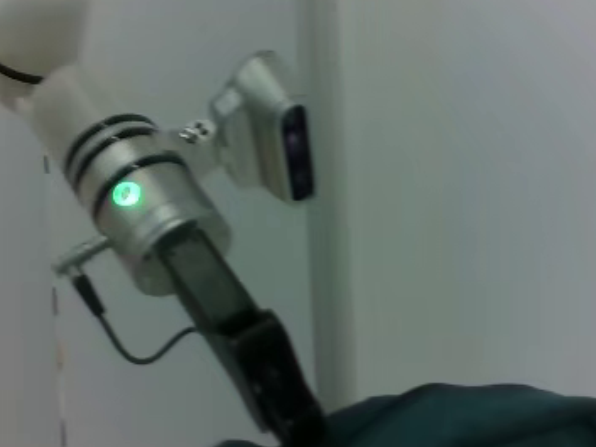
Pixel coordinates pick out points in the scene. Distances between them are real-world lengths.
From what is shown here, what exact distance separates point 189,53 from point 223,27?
64 millimetres

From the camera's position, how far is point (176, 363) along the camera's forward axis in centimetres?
166.9

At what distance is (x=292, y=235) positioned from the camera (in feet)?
5.17

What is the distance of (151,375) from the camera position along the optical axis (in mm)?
1664

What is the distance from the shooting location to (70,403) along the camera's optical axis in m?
1.65

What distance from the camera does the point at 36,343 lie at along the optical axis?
1.64m

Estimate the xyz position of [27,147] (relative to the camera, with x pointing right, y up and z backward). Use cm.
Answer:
(-42.0, 11.8, -160.2)

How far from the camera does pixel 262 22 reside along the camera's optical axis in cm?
156.6

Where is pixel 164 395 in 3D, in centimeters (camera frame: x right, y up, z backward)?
(-21.9, -28.3, -167.2)

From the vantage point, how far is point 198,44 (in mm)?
1565

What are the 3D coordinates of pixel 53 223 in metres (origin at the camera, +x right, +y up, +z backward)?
(-0.387, 0.000, -1.625)

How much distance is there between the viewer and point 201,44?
1.56 meters

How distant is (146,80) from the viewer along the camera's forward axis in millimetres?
1568
